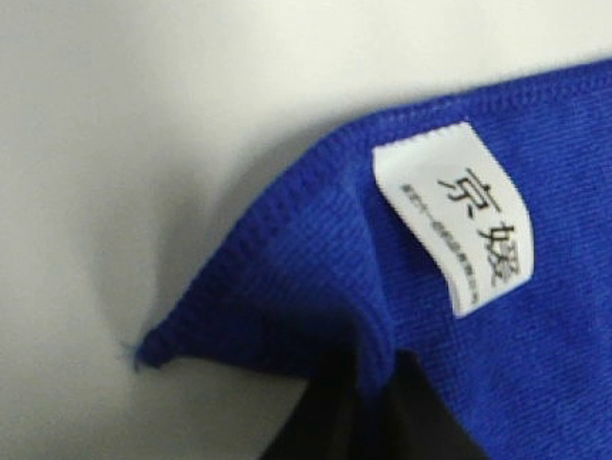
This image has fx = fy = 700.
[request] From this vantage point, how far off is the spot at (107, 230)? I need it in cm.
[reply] about 10.6 centimeters
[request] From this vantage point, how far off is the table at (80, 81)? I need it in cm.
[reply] about 10.4 centimeters
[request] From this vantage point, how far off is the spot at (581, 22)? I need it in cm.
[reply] about 13.9 centimeters
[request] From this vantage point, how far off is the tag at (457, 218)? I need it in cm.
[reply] about 11.7 centimeters
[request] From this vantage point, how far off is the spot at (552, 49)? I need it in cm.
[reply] about 13.6 centimeters
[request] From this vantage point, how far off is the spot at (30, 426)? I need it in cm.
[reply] about 10.3 centimeters
